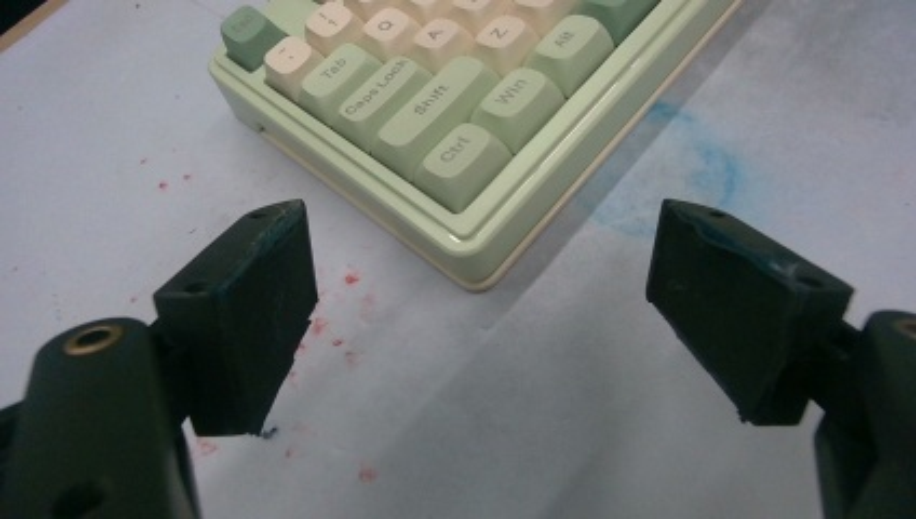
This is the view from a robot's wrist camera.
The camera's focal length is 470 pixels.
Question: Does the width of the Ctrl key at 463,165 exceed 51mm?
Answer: no

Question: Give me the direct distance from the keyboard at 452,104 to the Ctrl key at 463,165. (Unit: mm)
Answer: about 22mm

